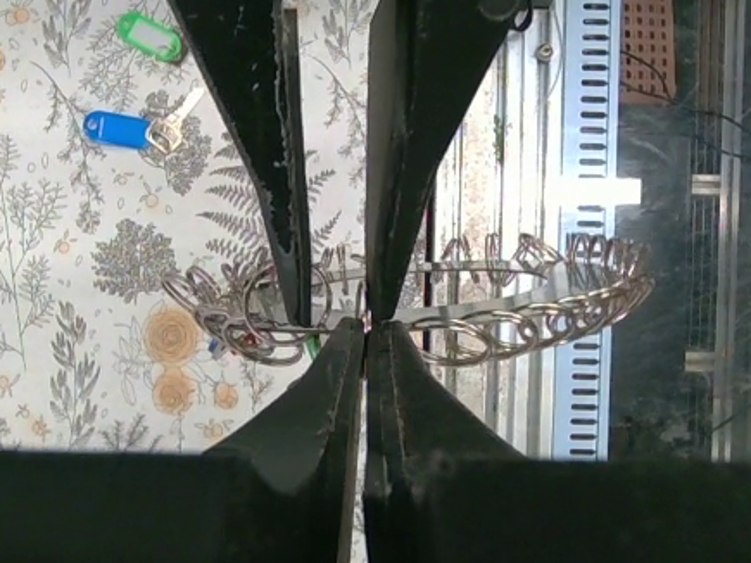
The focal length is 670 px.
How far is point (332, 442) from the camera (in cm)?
7.8
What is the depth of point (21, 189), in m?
0.48
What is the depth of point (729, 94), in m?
0.48
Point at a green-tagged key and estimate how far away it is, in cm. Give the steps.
Pixel: (138, 30)
Edge pixels: (118, 20), (181, 52)
Size in the image = sqrt((181 - 118)^2 + (52 - 20)^2) = 71 px
Physical size ≈ 5.1 cm
Depth = focal length * physical size / size in the image = 670 * 5.1 / 71 = 48.1 cm
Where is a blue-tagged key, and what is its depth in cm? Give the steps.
Pixel: (107, 128)
Edge pixels: (83, 124), (148, 134)
Size in the image = sqrt((148 - 83)^2 + (134 - 124)^2) = 66 px
Physical size ≈ 4.5 cm
Depth = focal length * physical size / size in the image = 670 * 4.5 / 66 = 45.7 cm
